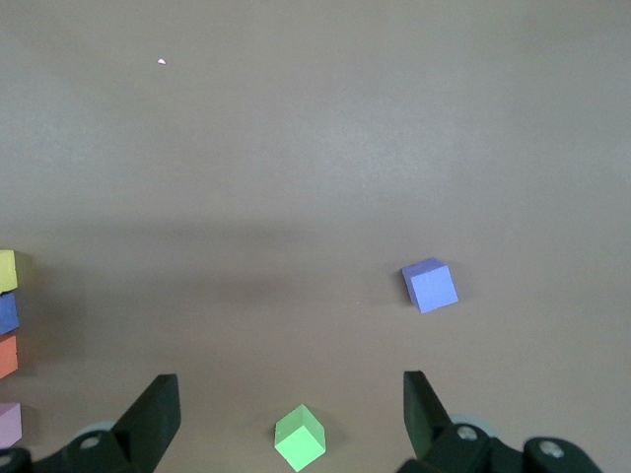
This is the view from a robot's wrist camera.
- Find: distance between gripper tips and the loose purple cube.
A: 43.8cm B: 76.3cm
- A
